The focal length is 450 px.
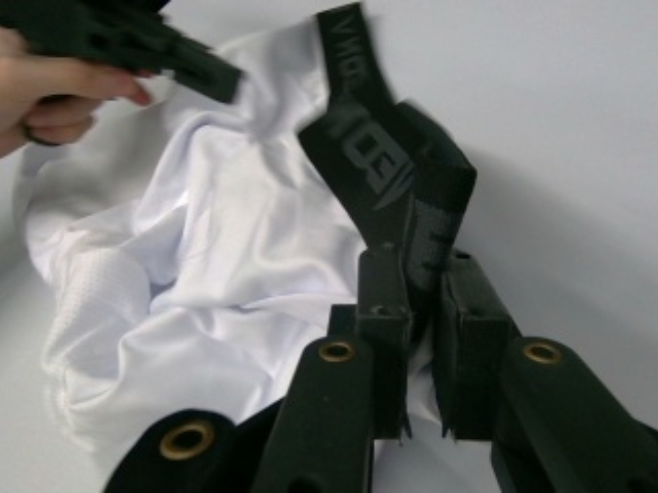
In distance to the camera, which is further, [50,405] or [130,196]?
[130,196]

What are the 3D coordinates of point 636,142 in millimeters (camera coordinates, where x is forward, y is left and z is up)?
(183, -134, 45)

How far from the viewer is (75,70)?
25.7 centimetres

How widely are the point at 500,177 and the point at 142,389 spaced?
0.604ft

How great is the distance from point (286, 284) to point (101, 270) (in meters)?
0.107

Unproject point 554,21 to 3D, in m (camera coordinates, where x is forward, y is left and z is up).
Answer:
(0.241, -0.127, 0.128)

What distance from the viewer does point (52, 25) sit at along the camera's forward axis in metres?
0.242

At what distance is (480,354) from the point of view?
7.2cm

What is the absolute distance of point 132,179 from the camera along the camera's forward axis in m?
0.325

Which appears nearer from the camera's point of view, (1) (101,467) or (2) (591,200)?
(2) (591,200)

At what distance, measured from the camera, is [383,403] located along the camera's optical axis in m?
0.074

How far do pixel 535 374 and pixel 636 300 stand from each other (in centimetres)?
12.1

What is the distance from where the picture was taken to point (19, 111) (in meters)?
0.273

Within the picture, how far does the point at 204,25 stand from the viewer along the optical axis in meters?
0.443

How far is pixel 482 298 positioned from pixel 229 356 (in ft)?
0.443

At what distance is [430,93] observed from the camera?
25.4cm

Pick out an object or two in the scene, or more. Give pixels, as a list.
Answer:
- bunched waistband [395,175]
- white cloth [241,237]

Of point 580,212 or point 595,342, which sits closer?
point 595,342
